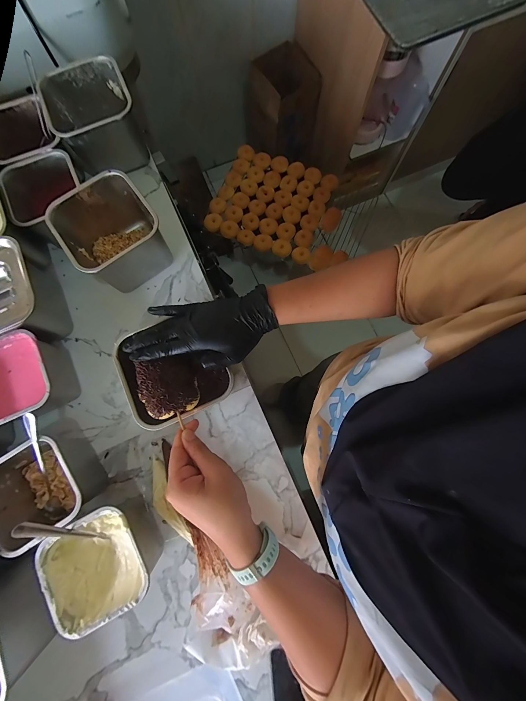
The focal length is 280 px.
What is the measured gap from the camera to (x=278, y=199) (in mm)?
1135

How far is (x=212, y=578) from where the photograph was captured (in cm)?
36.0

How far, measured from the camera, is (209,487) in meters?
0.260

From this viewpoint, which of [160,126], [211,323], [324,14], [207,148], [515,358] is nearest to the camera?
[515,358]

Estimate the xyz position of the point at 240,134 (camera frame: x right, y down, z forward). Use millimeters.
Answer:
(-108, -1015, 1309)

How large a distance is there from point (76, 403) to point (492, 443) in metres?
0.545

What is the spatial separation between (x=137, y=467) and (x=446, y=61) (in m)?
1.469

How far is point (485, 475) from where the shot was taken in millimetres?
148

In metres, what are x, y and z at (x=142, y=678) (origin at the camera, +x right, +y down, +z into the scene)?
(-0.171, 0.467, 0.397)

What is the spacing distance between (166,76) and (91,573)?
151.6 cm

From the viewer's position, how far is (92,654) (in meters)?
0.401

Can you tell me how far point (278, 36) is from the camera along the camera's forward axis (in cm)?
108.9

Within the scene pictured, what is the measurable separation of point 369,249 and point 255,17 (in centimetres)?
100.3

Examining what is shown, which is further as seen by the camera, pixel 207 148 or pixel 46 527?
pixel 207 148

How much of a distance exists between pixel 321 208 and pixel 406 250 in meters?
0.919

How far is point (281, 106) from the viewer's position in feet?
3.577

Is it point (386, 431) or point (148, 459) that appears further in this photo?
point (148, 459)

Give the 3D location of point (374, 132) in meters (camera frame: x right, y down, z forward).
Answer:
(0.453, -0.888, 1.134)

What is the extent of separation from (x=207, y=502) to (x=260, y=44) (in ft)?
5.322

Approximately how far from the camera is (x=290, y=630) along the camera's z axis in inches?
9.84

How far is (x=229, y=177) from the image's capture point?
3.718 ft

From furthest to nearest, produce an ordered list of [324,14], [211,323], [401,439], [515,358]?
[324,14] > [211,323] > [401,439] > [515,358]

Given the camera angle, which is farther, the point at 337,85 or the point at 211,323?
the point at 337,85
